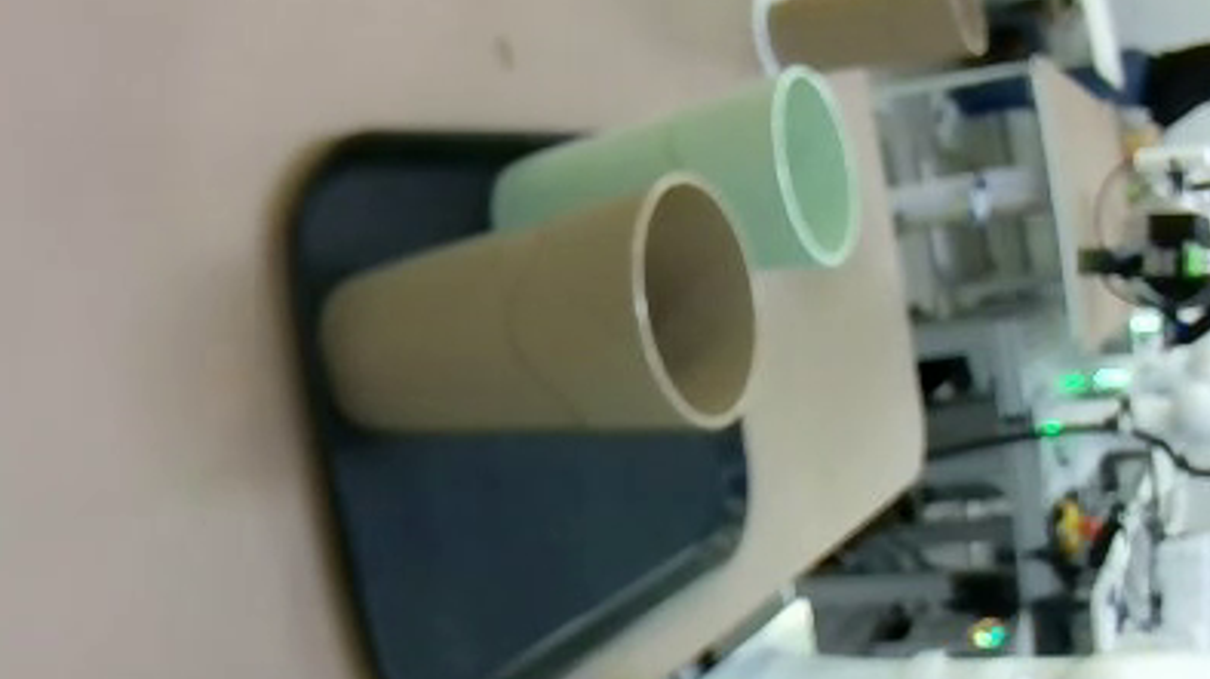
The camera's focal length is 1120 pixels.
the taupe cup located at 609,314 - width: 0.070m
the taupe cup located at 609,314 long side: 0.168m
closer to camera (the green cup located at 766,145 vs the taupe cup located at 609,314): The taupe cup
